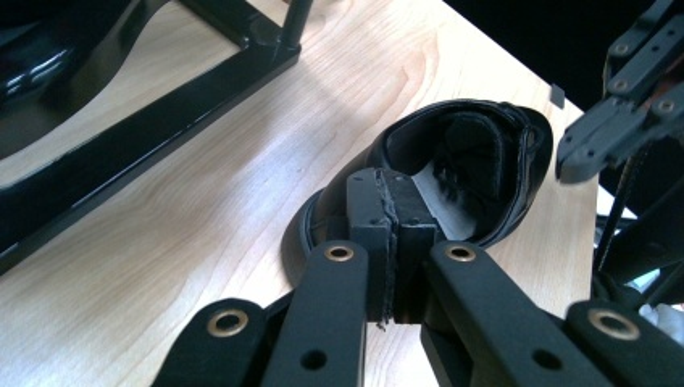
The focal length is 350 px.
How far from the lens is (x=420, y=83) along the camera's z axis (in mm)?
362

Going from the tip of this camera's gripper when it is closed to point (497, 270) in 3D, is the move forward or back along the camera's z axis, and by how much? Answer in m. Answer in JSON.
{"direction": "back", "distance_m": 0.042}

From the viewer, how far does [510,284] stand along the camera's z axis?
0.065 m

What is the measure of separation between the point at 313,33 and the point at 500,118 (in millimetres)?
225

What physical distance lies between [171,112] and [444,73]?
0.292 m

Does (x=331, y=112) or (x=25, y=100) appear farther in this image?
(x=331, y=112)

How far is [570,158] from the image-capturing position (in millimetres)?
161

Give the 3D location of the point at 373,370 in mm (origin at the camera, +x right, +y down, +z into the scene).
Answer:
(18, 100, 198)

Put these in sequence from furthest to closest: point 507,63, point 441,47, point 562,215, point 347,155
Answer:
point 507,63, point 441,47, point 562,215, point 347,155

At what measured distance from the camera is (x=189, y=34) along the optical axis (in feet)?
0.893

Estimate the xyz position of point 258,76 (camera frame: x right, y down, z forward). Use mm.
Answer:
(-63, -88, 264)

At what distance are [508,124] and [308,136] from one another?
14.3cm

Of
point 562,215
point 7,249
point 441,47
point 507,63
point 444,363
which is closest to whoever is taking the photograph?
point 444,363

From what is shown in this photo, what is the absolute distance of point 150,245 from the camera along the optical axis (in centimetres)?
18.6

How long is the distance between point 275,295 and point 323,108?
0.518ft

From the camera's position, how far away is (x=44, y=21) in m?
0.102

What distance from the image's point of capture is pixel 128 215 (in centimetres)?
18.9

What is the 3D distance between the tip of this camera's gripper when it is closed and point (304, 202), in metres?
0.129

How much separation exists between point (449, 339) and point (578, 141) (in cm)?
13.7

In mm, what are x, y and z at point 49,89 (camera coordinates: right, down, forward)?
(-84, -30, 99)

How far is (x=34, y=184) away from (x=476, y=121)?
22.2 cm

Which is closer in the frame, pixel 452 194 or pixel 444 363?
pixel 444 363

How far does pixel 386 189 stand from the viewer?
104mm

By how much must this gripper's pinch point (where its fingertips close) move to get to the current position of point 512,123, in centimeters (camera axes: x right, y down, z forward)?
(7.4, -3.7, 6.1)

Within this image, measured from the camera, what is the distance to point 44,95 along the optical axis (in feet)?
0.324

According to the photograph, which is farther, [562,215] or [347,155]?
[562,215]

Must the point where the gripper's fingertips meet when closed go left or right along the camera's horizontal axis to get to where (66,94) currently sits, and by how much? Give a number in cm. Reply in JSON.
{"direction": "left", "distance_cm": 9.3}
